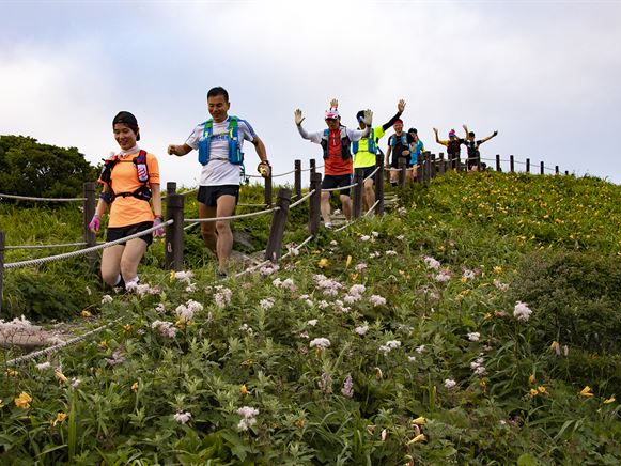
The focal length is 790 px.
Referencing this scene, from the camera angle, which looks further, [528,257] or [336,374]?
[528,257]

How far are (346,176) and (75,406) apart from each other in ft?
30.4

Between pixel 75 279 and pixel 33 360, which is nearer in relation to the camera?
pixel 33 360

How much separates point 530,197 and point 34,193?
13.1 meters

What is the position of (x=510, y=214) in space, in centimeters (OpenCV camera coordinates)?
(443, -42, 1764)

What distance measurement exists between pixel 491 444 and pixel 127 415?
209 centimetres

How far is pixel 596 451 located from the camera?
4869 mm

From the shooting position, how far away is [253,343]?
4870 mm

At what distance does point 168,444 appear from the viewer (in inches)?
151

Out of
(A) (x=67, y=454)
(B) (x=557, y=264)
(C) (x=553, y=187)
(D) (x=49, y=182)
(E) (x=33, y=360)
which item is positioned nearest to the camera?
(A) (x=67, y=454)

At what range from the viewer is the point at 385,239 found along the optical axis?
11426 mm

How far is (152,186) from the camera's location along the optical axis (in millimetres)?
6863

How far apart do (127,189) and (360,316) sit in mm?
2402

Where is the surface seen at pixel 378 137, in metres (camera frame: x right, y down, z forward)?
(1.18, -1.65, 13.73)

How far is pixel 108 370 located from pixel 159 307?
2.28 ft

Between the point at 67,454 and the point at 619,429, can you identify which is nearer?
the point at 67,454

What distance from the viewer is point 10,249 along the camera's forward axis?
1143 centimetres

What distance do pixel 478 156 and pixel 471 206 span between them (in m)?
14.0

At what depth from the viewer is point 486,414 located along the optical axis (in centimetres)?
476

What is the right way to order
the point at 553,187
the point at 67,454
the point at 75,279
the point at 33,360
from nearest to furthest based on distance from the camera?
the point at 67,454, the point at 33,360, the point at 75,279, the point at 553,187

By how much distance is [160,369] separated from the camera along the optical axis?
4384 millimetres

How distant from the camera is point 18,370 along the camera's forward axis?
4487mm

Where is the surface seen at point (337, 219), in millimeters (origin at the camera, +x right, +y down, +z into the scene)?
(500, -250, 14877)
